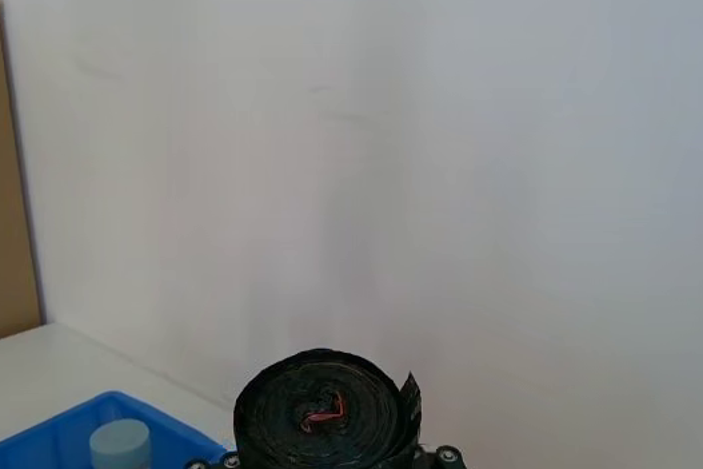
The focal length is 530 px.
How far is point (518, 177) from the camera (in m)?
0.37
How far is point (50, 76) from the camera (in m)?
0.71
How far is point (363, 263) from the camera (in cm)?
47.1
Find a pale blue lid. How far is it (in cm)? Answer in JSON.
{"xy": [119, 445], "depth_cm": 44.0}
